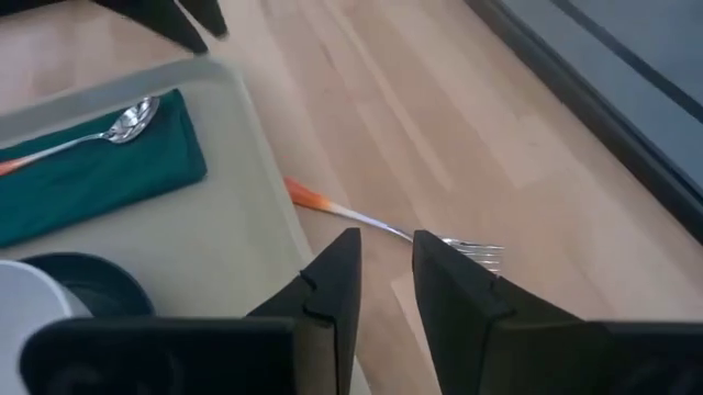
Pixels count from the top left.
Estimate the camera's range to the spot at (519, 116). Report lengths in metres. 0.358 m
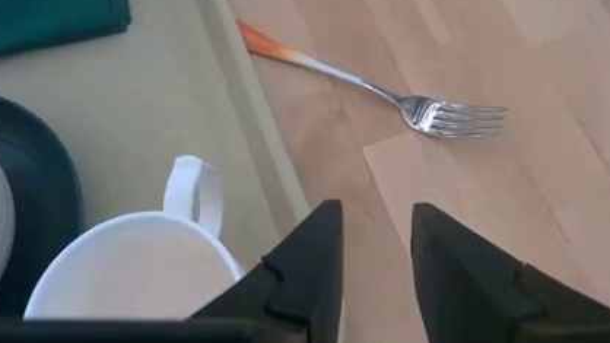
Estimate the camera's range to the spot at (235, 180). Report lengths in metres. 0.299 m
